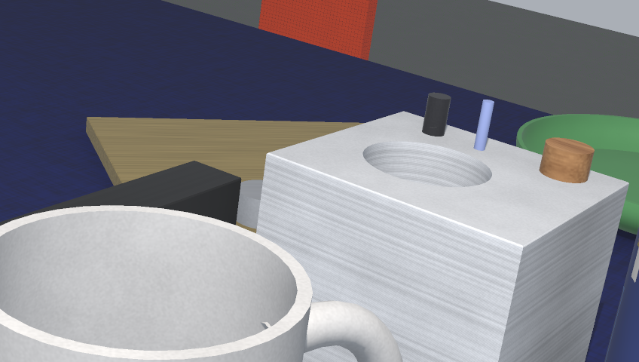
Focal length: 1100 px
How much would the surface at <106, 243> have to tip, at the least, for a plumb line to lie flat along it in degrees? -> 0 deg
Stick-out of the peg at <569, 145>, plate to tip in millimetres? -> 11 mm
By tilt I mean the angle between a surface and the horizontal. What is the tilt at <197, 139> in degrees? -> 0 deg
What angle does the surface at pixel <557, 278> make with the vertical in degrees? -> 0 deg
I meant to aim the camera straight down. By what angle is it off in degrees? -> 70 deg
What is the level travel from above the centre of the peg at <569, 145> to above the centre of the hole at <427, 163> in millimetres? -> 50 mm
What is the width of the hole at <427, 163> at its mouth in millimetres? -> 45 mm
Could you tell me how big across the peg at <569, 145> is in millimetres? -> 17 mm
